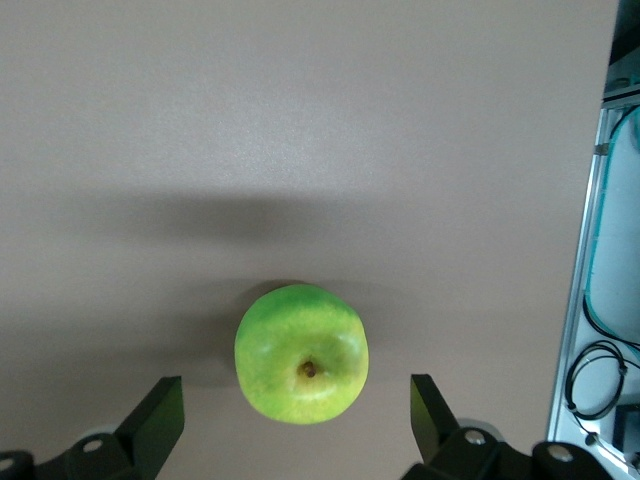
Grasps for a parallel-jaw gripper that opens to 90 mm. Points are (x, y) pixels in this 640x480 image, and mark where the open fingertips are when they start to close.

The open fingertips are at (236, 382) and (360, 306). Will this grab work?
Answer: Yes

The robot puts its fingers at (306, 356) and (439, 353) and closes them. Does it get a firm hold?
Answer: No

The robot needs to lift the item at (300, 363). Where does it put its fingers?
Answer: [[228, 364], [368, 325]]

